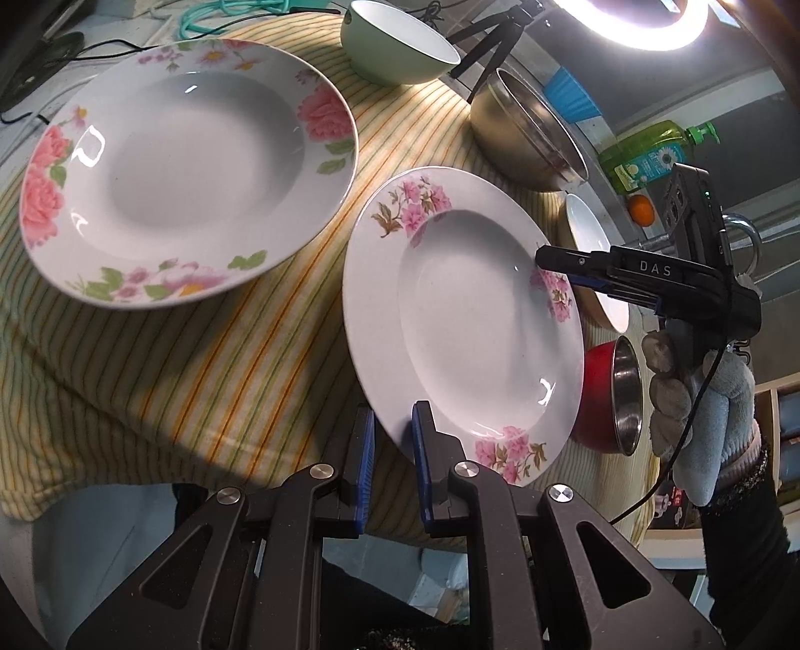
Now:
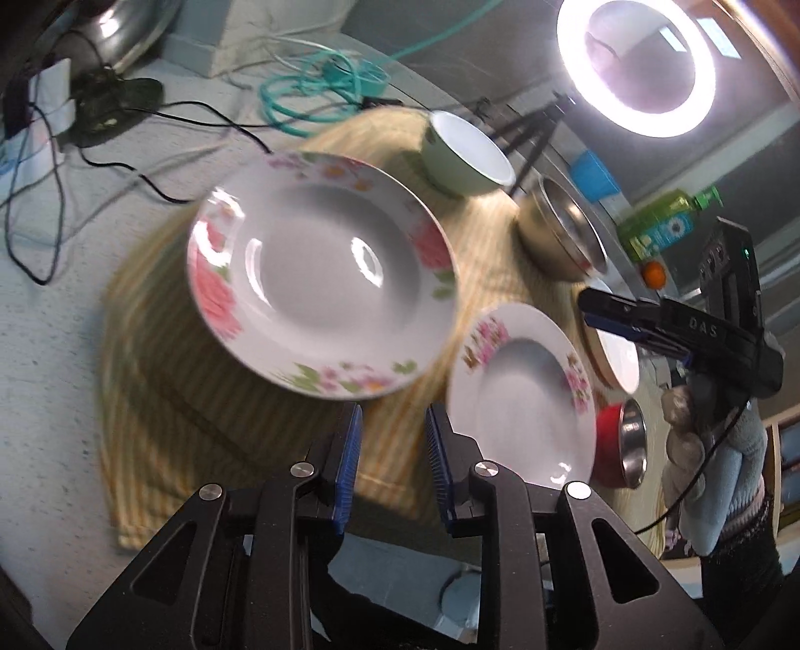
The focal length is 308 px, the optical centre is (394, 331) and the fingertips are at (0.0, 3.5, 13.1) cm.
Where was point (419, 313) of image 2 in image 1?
[293, 192]
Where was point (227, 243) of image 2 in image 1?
[75, 149]
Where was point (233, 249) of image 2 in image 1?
[80, 154]
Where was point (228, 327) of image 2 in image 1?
[43, 234]
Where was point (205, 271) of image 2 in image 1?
[41, 179]
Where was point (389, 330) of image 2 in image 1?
[251, 217]
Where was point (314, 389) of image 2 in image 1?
[107, 297]
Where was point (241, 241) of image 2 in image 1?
[91, 144]
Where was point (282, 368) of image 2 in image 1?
[83, 274]
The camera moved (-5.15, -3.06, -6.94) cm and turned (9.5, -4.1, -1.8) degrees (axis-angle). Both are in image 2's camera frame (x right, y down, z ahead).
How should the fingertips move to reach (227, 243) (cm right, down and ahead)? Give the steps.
In image 1: (75, 149)
Lens distortion: too large to triangulate
Depth ≈ 15.8 cm
Right of the camera ≈ -9.9 cm
Down from the camera ≈ -5.2 cm
From the fingertips = (right, down, depth) − fingertips = (-9.9, -5.2, 15.8) − (0.0, 3.5, 13.1) = (-9.9, -8.7, 2.7) cm
Would closing now pinch that exact spot? no
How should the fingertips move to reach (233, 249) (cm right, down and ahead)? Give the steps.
In image 1: (80, 154)
Lens distortion: too large to triangulate
Depth ≈ 16.2 cm
Right of the camera ≈ -9.7 cm
Down from the camera ≈ -5.0 cm
From the fingertips = (right, down, depth) − fingertips = (-9.7, -5.0, 16.2) − (0.0, 3.5, 13.1) = (-9.7, -8.5, 3.1) cm
Would closing now pinch that exact spot? no
